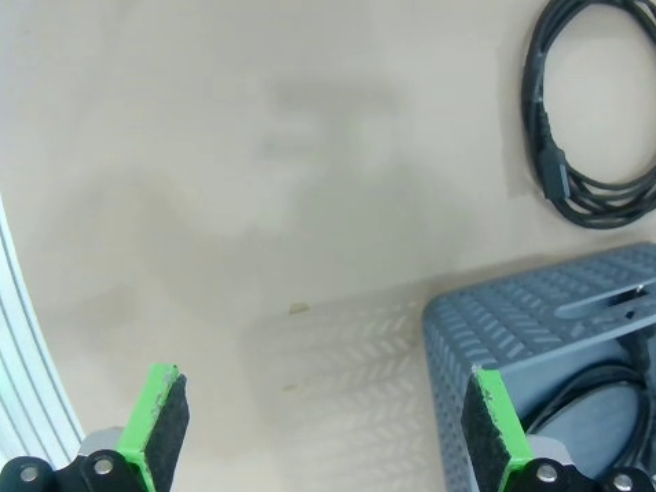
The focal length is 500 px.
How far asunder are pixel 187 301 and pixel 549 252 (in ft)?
0.764

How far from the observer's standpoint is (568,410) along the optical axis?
0.315m

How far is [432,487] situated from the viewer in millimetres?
348

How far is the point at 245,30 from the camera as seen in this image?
27.6 cm

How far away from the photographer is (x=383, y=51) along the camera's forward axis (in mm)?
298

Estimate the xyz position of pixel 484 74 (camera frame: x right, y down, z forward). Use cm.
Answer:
(9.7, -10.7, 29.0)

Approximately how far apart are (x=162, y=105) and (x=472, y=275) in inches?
8.63

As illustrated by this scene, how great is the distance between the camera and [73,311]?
0.294m

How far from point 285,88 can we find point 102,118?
11.2cm

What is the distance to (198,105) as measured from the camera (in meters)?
0.282

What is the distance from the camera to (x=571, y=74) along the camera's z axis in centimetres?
28.0

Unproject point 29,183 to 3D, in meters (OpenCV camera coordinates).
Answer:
(-0.189, -0.039, 0.277)

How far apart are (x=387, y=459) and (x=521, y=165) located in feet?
0.757

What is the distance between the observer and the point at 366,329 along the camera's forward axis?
334mm
